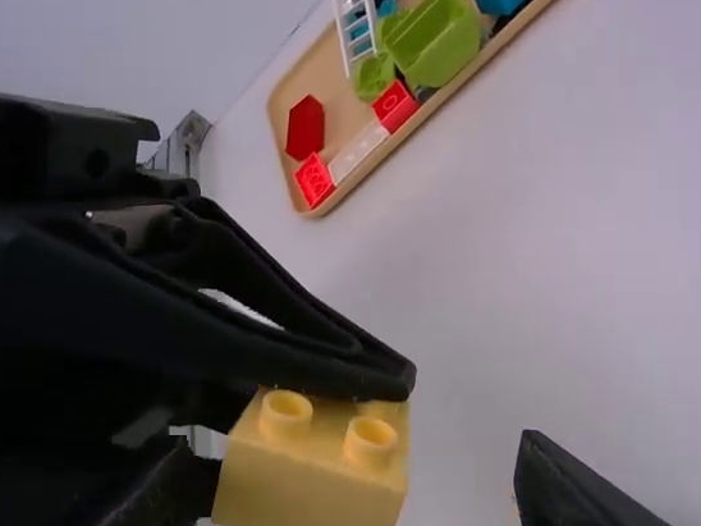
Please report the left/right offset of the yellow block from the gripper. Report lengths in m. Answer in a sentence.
Laterally, the yellow block lies away from the gripper tips by 0.008 meters left.

